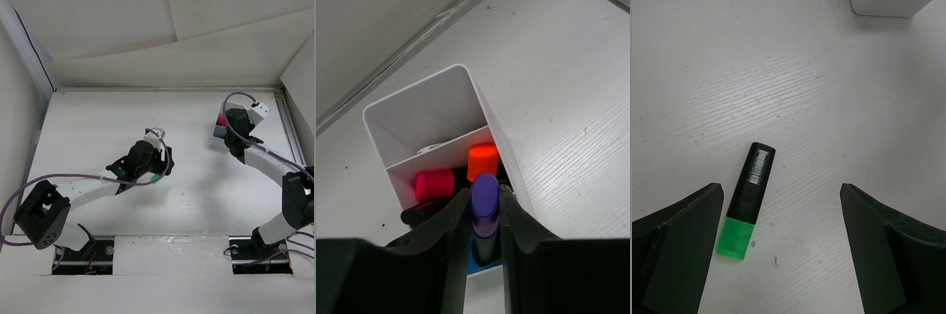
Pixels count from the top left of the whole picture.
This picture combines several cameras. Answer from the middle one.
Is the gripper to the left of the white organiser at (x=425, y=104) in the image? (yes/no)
No
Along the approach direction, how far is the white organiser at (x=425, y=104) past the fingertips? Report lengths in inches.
3.8 in
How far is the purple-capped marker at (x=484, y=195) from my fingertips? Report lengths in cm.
1.8 cm
